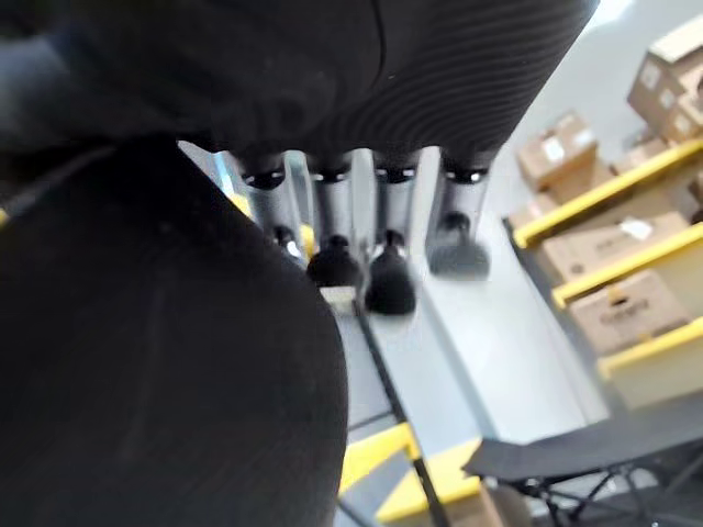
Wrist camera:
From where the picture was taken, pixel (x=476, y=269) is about 11.1 centimeters away.
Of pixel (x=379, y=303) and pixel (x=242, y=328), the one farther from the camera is pixel (x=379, y=303).
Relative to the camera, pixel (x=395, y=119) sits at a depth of 7.3 centimeters.
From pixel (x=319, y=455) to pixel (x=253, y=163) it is 8.7 centimeters.
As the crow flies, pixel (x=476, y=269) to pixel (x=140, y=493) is 10.2 centimeters.
